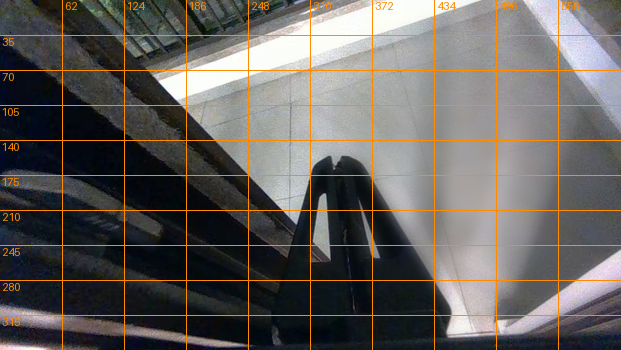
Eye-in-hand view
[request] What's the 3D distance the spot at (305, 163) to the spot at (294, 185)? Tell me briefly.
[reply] It's about 0.13 m.
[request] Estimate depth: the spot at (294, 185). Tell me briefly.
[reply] Roughly 1.52 m.
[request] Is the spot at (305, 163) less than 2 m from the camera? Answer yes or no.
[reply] yes
